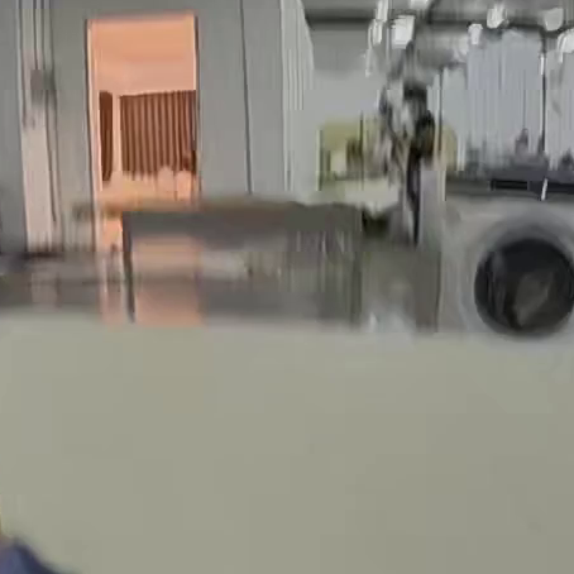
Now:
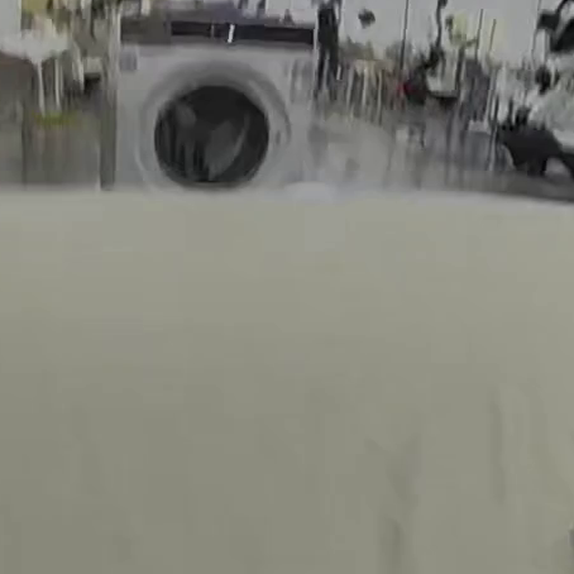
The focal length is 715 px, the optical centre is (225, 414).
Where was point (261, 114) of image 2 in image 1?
[570, 267]
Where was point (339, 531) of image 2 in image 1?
out of view
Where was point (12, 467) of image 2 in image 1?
[489, 539]
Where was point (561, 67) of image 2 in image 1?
out of view
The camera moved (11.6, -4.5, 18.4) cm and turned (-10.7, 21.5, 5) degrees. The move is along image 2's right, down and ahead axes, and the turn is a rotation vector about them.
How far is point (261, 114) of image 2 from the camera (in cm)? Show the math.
Match in image 1: (570, 267)
Lens distortion: too large to triangulate
Estimated depth: about 204.4 cm
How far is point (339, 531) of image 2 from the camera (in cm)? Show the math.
Match in image 1: out of view, so can't triangulate
Estimated depth: about 35.2 cm
